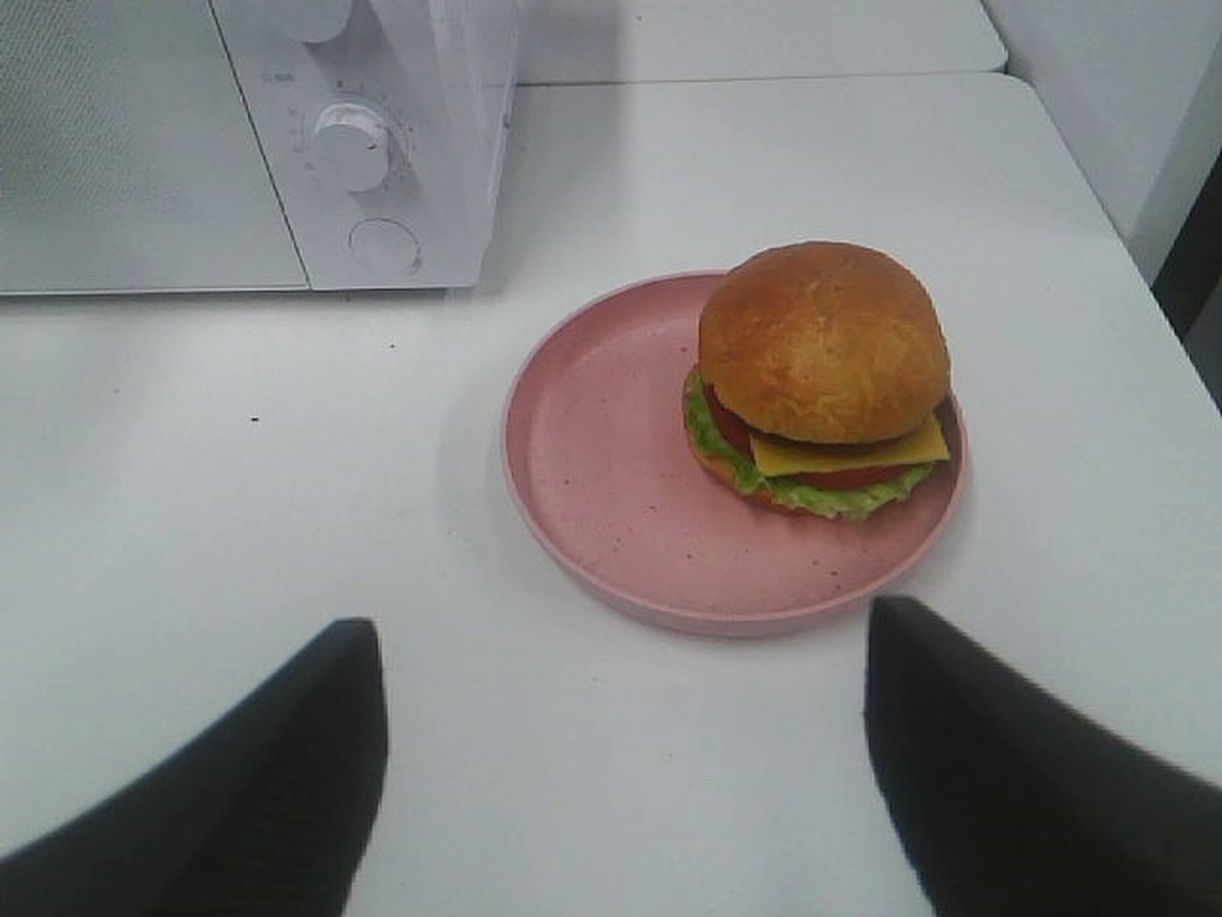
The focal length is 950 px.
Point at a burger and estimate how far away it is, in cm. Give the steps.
Position in the image: (816, 383)
Edge pixels: (815, 241), (815, 512)
Size in the image = 512 − 241 = 271 px
Actual size ≈ 11.6 cm
Distance = focal length × actual size ÷ size in the image = 950 × 11.6 ÷ 271 = 40.7 cm
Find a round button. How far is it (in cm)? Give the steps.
Position in the image: (384, 247)
Edge pixels: (350, 246), (419, 246)
Size in the image = 419 − 350 = 69 px
Actual size ≈ 3.5 cm
Distance = focal length × actual size ÷ size in the image = 950 × 3.5 ÷ 69 = 48.2 cm
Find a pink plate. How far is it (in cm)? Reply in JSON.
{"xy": [613, 495], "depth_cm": 45.0}
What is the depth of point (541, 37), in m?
0.74
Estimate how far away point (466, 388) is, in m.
0.50
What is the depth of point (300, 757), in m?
0.09
